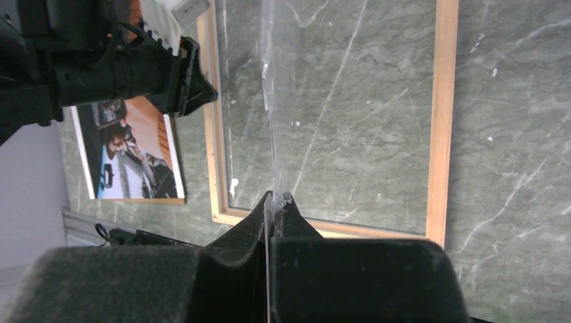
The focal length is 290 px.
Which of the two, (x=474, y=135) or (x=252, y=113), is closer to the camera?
(x=474, y=135)

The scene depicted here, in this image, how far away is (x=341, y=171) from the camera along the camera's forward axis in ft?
1.262

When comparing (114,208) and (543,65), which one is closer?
(543,65)

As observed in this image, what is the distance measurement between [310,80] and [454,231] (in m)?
0.253

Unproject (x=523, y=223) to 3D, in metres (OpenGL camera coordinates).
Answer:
(0.246, -0.066, -0.305)

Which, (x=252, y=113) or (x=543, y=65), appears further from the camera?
(x=252, y=113)

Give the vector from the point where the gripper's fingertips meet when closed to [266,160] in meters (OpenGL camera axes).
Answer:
(-0.029, 0.018, -0.284)

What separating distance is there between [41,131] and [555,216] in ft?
3.038

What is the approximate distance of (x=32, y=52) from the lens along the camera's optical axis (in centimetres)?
23.4

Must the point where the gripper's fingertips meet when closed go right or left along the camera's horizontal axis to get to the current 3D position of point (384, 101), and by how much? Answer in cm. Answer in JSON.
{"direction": "right", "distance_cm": 11.8}

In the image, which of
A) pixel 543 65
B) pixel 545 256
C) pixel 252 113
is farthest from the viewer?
pixel 252 113

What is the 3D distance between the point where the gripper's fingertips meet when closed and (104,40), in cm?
24.1

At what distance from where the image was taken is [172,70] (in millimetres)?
326

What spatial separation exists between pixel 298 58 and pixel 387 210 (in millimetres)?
227

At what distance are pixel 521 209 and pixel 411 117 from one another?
14.9 centimetres

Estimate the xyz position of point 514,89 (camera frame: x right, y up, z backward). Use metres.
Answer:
(0.224, 0.071, -0.290)

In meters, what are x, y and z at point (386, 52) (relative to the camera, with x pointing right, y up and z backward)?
(0.111, 0.124, -0.336)

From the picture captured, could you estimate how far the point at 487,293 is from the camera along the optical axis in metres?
0.331

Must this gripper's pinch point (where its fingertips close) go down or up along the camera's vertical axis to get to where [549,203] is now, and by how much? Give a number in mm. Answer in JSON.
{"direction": "down", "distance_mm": 25}

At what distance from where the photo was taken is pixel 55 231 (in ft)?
2.345

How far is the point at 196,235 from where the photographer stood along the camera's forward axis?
528 mm

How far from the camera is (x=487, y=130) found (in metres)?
0.305

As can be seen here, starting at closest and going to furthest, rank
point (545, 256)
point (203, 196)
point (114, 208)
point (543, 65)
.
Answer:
point (543, 65) → point (545, 256) → point (203, 196) → point (114, 208)

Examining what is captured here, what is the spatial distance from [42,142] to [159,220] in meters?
0.367

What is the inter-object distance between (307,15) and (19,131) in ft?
2.201

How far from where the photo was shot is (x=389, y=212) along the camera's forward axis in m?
0.366

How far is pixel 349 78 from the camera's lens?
36.1 centimetres
